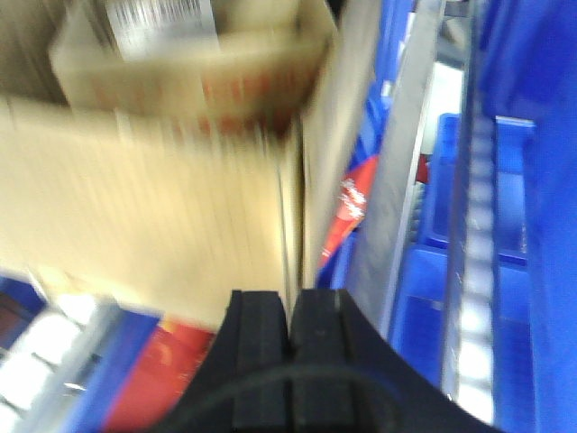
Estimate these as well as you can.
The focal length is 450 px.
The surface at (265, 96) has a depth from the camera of 0.289 metres.
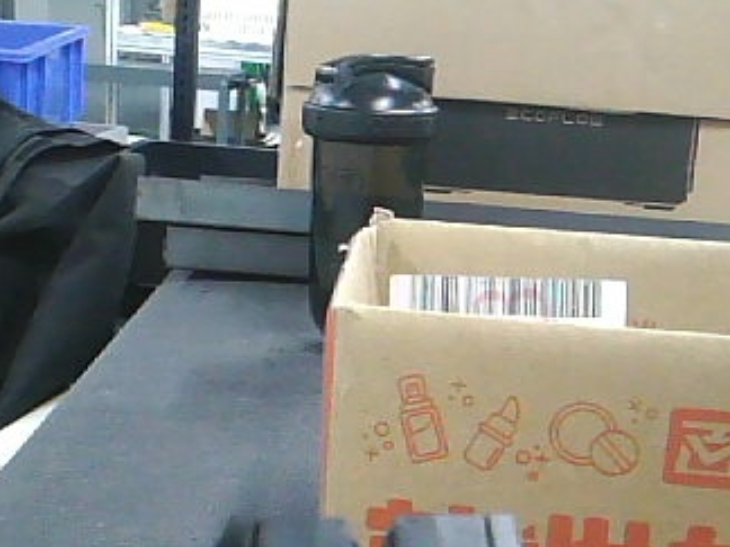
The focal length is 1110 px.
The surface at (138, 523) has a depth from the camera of 0.510 metres.
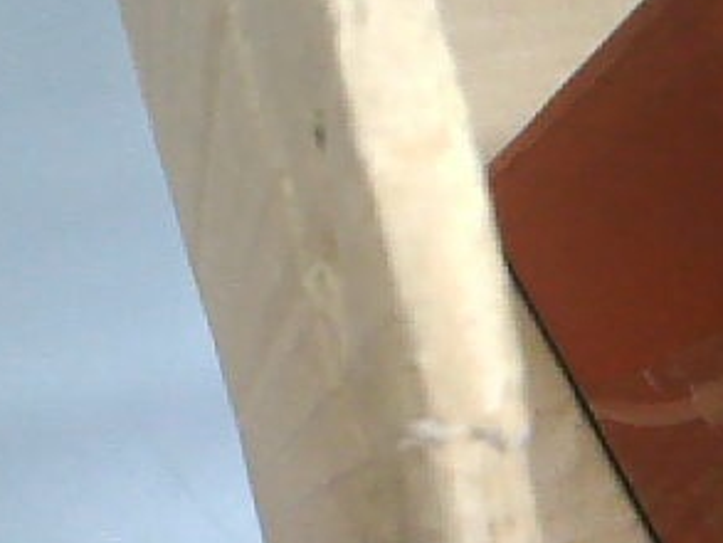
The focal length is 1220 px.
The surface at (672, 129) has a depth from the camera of 0.230 metres.
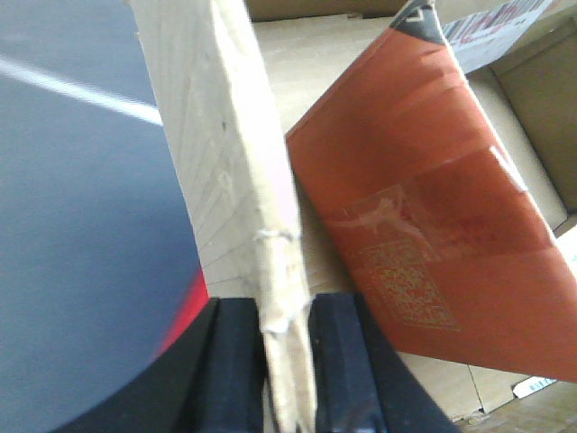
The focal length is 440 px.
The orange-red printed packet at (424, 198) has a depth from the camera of 0.187 metres.
